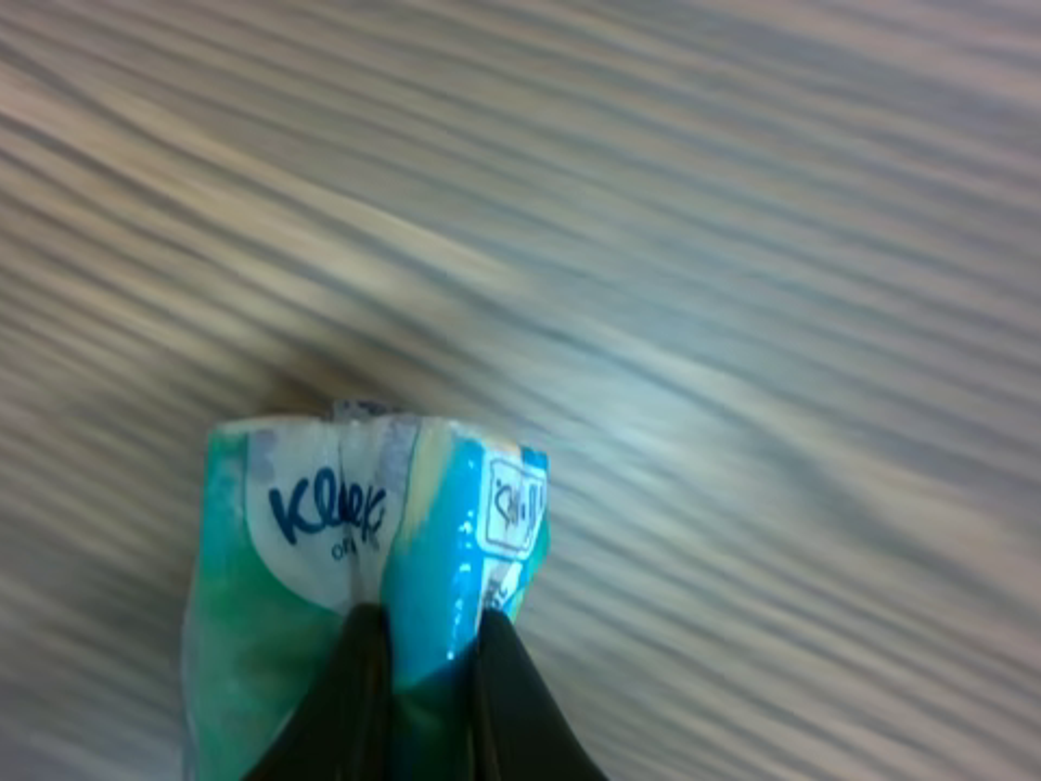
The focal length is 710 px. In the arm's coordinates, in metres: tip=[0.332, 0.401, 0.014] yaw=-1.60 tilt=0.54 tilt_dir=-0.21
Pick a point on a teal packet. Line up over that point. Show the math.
Teal packet: at (376, 506)
Going straight down, the gripper lands at: (439, 645)
Error right in the image ≈ -0.009 m
Error up in the image ≈ 0.020 m
Image right, in the arm's axes = (cos(yaw), sin(yaw)) = (cos(-1.60), sin(-1.60)) = (-0.029, -1.000)
Image up, in the arm's axes = (-sin(yaw), cos(yaw)) = (1.000, -0.029)
Move = error right × image right + error up × image up = -0.009 × (-0.029, -1.000) + 0.020 × (1.000, -0.029) = (0.020, 0.008) m
Goal = tip + move = (0.332, 0.401) + (0.020, 0.008) = (0.352, 0.409) m
Distance to move = √(0.020² + 0.008²) = 0.022 m
Lined up to begin with (within 0.02 m)? 0.022 ≥ 0.02, so no
